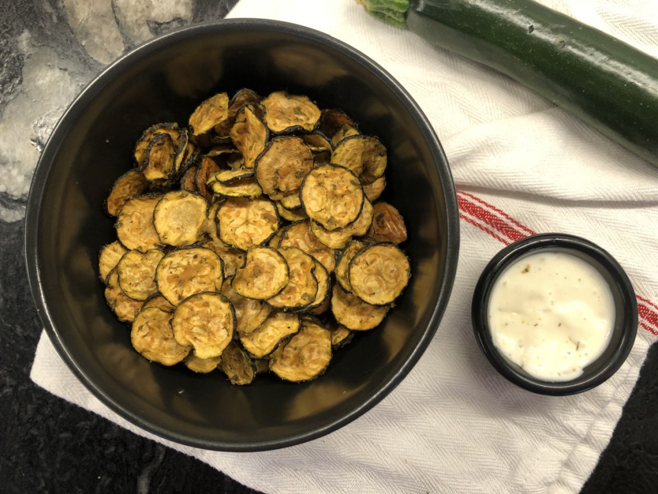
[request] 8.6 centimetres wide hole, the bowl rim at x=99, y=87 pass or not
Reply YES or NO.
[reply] NO
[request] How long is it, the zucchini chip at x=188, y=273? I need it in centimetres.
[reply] 3.0
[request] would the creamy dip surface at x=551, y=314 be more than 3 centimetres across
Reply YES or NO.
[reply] YES
